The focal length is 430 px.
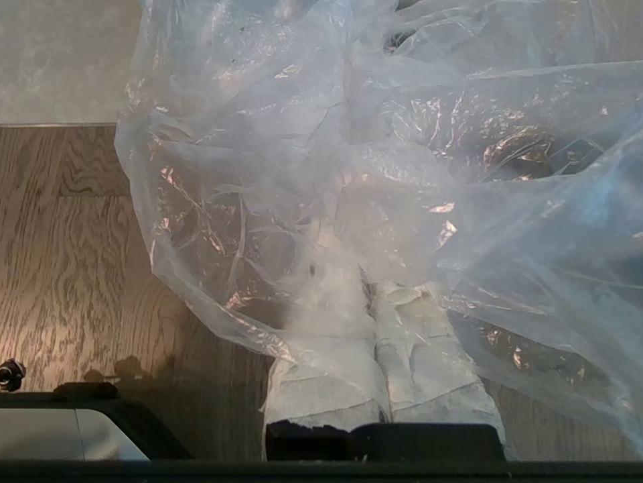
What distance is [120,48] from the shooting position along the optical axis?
815 mm

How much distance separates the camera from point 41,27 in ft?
2.726

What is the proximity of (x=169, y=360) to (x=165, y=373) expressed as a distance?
0.065 ft

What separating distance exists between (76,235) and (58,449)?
0.417 metres

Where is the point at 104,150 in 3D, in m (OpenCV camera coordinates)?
(-0.385, -0.160, 0.759)

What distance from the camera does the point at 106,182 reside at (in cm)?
74.5

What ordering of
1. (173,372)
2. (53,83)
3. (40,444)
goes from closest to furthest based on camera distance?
(40,444)
(173,372)
(53,83)

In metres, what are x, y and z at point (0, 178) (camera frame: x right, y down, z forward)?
(-0.565, -0.111, 0.750)

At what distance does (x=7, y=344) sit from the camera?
680mm

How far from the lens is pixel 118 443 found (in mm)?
401

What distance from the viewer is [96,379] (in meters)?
0.667

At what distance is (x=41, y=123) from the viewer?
0.777 metres

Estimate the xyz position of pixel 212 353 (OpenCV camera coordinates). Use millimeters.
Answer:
(-171, 175, 672)

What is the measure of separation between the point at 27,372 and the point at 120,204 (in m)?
0.301

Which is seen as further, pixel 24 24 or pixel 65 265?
pixel 24 24

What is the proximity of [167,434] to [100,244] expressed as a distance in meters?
0.387

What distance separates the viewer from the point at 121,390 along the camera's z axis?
2.171 ft

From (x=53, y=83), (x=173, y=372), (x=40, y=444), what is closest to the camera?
(x=40, y=444)

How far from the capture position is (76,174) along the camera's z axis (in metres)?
0.750

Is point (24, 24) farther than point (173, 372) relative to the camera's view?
Yes

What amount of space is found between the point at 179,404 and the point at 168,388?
0.030m

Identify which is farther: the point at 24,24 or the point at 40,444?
the point at 24,24

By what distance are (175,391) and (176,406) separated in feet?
0.074
